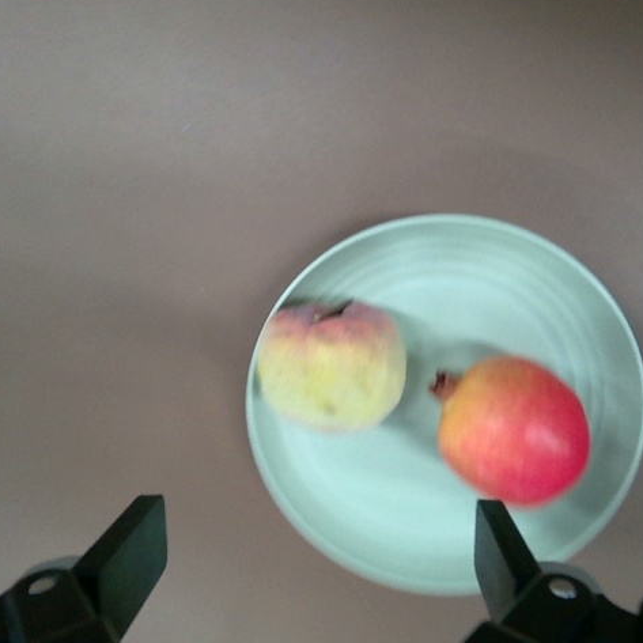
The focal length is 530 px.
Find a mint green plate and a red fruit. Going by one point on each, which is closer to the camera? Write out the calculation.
Mint green plate: pixel (475, 288), depth ≈ 30.4 cm
Red fruit: pixel (514, 426), depth ≈ 24.8 cm
Compare the depths: 24.8 < 30.4
Closer: red fruit
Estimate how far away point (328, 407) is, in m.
0.266
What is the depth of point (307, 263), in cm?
31.7
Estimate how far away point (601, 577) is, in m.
0.333
